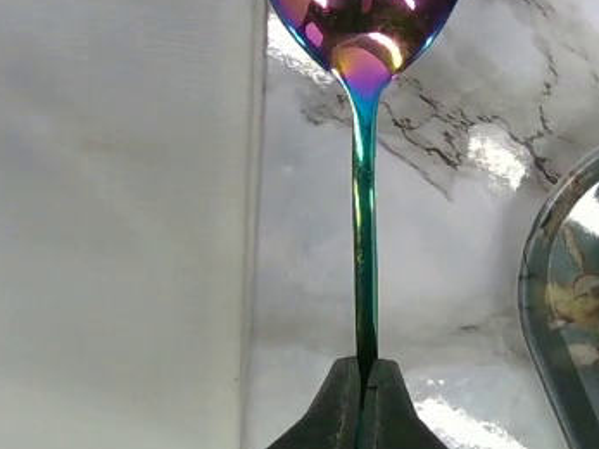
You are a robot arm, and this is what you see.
depth difference (the spot at x=54, y=163 farther than the spot at x=544, y=237):
31mm
the spot at x=261, y=442 range from camera:
217mm
the spot at x=147, y=353 range from camera:
214mm
the spot at x=479, y=299 distance from lens:
197mm
the spot at x=73, y=360 depth value:
219mm
range the spot at x=482, y=14 to the spot at x=479, y=299:
80mm
